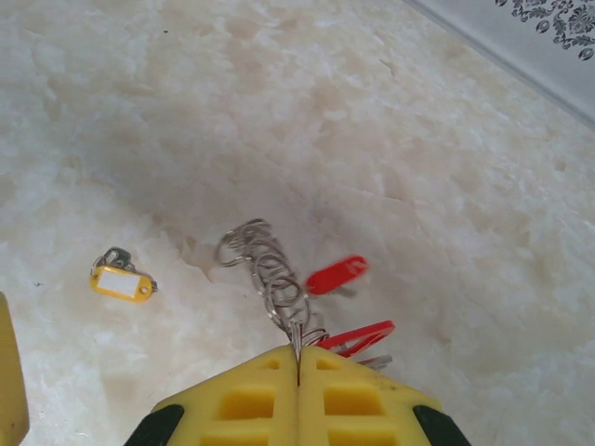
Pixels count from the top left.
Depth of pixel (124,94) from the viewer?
36.2 centimeters
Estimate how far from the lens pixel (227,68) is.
39.4 centimeters
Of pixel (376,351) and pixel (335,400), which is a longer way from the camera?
pixel (376,351)
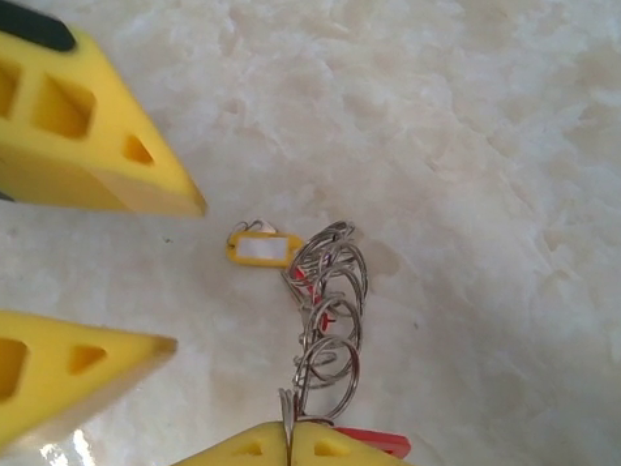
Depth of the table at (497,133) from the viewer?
35.0 centimeters
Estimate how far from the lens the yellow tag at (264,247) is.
31.4 centimeters
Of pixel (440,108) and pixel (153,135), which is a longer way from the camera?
pixel (440,108)
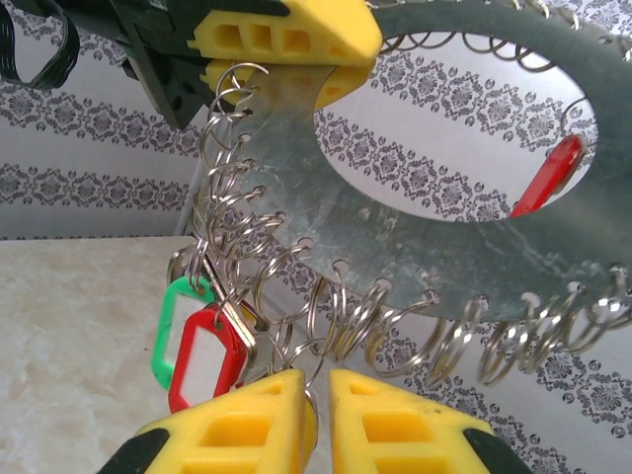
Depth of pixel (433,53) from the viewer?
60.1 centimeters
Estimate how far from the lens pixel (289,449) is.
6.2 centimeters
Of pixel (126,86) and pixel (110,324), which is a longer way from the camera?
pixel (126,86)
